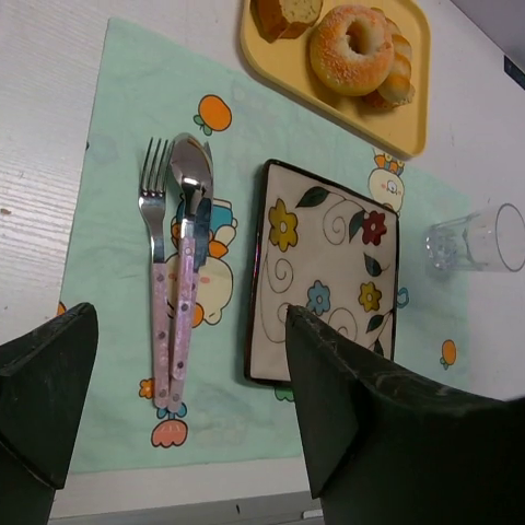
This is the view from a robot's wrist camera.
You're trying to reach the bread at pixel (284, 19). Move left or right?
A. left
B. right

B

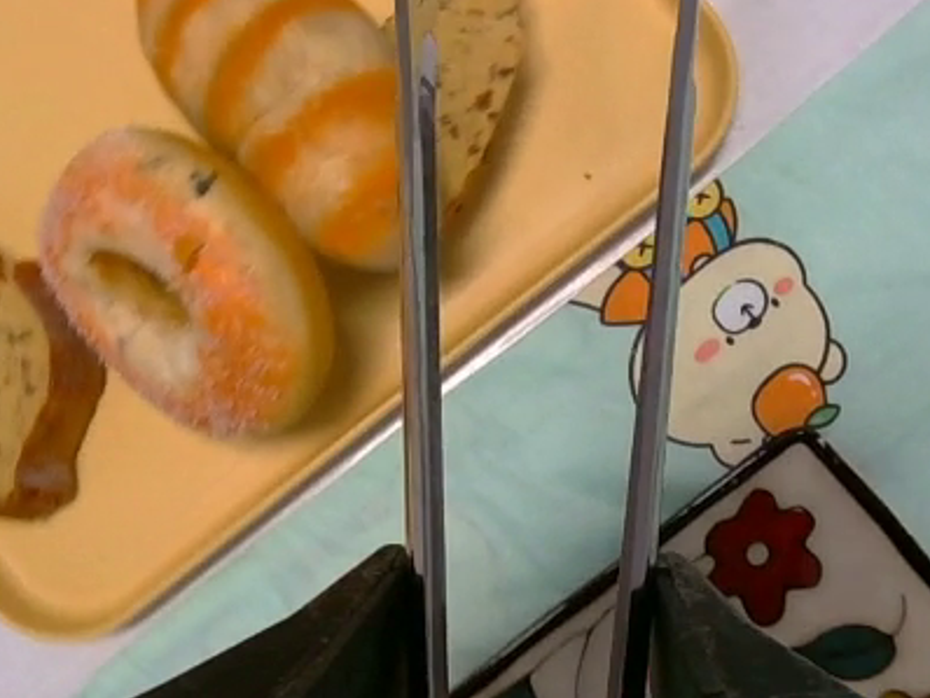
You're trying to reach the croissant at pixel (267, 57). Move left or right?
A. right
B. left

B

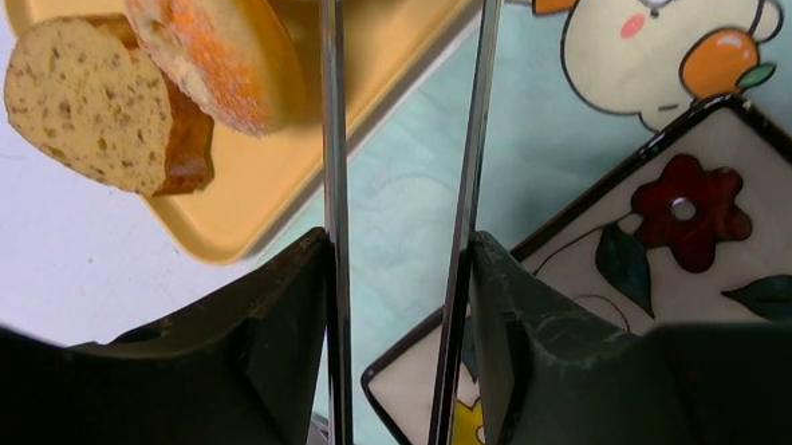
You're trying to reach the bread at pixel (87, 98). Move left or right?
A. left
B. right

A

